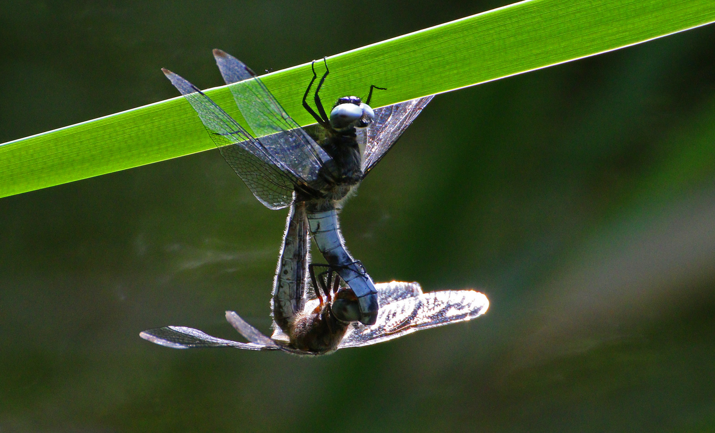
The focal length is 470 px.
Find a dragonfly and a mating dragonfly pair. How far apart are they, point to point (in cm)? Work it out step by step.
Dragonfly: at (388, 321), depth ≈ 10.0 cm
Mating dragonfly pair: at (315, 213), depth ≈ 9.9 cm
Difference across the image ≈ 2.8 cm
Depth difference = 10.0 - 9.9 = 0.1 cm
Straight-line distance = sqrt(difference across the image^2 + depth difference^2) = sqrt(2.8^2 + 0.1^2) = 2.8 cm
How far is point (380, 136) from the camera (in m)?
0.105
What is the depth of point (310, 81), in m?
0.093
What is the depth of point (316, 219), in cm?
9.9
